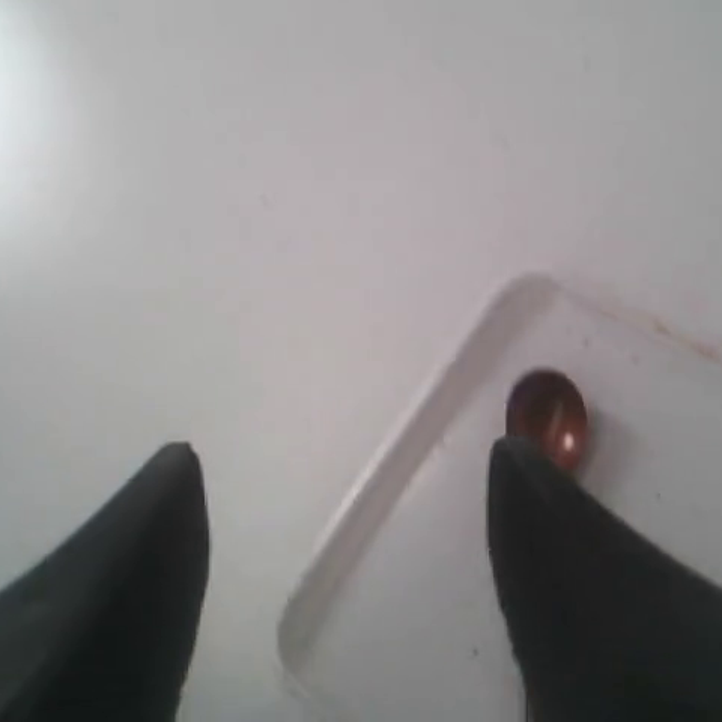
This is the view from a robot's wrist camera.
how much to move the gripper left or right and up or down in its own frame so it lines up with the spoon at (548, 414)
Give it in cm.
11.5 right and 10.5 down

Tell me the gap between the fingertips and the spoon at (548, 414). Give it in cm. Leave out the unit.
28.9

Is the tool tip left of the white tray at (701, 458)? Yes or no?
yes

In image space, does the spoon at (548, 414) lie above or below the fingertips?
above

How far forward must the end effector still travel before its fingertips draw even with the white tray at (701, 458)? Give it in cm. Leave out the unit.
22.9

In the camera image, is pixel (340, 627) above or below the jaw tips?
below

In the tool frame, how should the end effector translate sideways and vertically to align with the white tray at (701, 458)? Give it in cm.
18.9 right and 12.2 down

